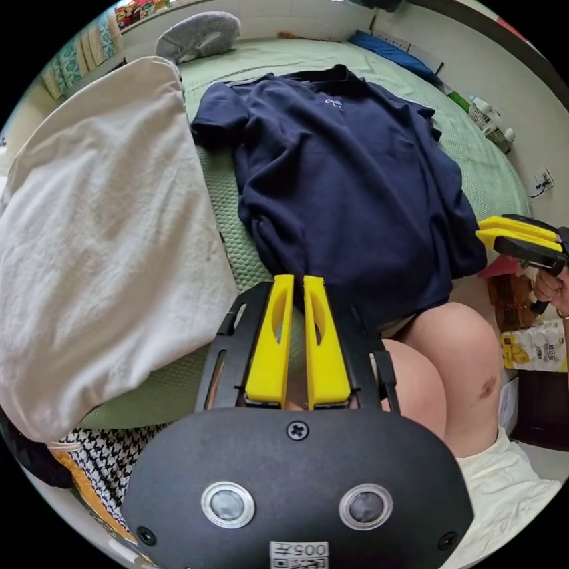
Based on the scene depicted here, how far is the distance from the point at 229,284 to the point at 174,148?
0.143 m

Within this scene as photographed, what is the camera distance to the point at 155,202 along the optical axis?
13.0 cm

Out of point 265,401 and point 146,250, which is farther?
point 146,250

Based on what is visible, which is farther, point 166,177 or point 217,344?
point 166,177

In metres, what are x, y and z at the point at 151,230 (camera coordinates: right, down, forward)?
(-0.109, -0.044, 0.129)

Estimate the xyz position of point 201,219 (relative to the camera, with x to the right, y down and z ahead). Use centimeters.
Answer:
(-7.3, -5.6, 15.1)

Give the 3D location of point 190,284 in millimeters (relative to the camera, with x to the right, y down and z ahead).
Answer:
(-79, -1, 148)

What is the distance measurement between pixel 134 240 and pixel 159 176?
0.199ft

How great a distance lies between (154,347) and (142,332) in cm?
1.6

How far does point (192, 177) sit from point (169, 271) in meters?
0.085

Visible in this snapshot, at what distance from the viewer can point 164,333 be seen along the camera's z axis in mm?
130

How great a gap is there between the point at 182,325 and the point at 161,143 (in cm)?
16.8

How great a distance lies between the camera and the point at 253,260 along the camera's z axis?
219mm

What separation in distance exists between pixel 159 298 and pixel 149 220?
0.065m

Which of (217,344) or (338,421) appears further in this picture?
(217,344)

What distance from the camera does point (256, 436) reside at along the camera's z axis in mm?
44

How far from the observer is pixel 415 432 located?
0.039 meters

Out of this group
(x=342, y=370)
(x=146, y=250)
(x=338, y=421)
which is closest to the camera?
(x=338, y=421)

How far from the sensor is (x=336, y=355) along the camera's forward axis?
0.074 m

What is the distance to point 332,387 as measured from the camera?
6.3 centimetres

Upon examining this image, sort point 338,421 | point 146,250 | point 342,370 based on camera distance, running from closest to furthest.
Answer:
point 338,421 < point 342,370 < point 146,250

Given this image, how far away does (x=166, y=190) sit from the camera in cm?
13.5

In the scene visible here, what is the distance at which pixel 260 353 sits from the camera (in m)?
0.076
